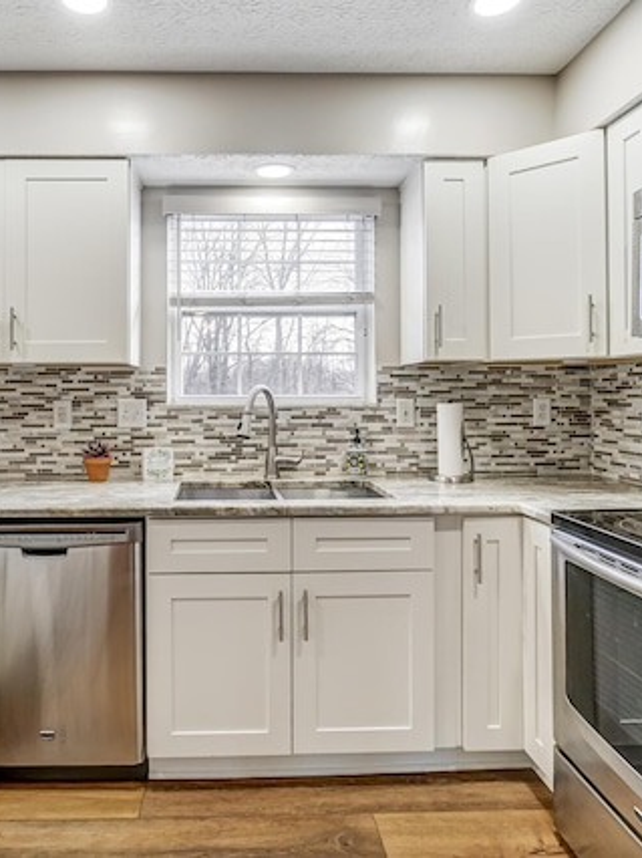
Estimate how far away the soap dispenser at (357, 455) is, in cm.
278.1
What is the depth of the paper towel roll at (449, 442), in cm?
263.9
